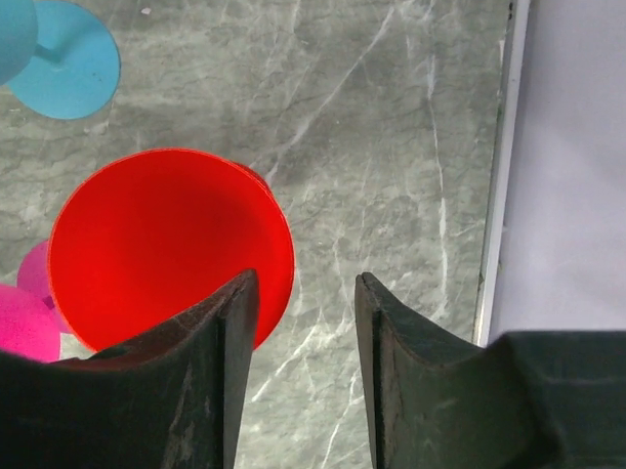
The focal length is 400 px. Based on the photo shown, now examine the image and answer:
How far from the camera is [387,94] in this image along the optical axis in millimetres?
301

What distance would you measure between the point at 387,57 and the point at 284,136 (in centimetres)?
9.7

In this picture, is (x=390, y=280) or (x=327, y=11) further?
(x=390, y=280)

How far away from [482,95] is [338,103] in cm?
11.5

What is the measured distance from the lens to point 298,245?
0.32 metres

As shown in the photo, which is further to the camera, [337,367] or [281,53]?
[337,367]

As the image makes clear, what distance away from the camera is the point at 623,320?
25.7cm

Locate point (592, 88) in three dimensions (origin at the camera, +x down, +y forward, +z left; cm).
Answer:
(-10.4, 27.9, -20.0)

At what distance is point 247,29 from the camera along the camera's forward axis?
0.917ft

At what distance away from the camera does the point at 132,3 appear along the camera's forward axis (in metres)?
0.27

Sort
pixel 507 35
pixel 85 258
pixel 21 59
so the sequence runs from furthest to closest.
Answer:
pixel 507 35 → pixel 21 59 → pixel 85 258

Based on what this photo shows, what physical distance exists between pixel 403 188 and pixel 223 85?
0.15 meters

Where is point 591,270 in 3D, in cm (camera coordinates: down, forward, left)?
(2.6, 28.1, -19.9)

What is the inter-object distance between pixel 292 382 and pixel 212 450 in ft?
0.88

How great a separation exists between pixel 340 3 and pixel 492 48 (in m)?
0.12

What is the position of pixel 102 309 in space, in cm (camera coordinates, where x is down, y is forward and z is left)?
(2.9, 15.7, 8.1)

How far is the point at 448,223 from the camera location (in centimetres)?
32.9

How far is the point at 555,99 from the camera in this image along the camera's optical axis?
313 millimetres

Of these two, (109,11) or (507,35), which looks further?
(507,35)

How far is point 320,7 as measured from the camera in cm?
28.3

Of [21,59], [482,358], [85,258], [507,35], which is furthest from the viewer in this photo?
[507,35]

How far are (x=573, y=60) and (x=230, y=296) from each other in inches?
12.70

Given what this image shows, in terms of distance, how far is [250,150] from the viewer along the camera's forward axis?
0.30m
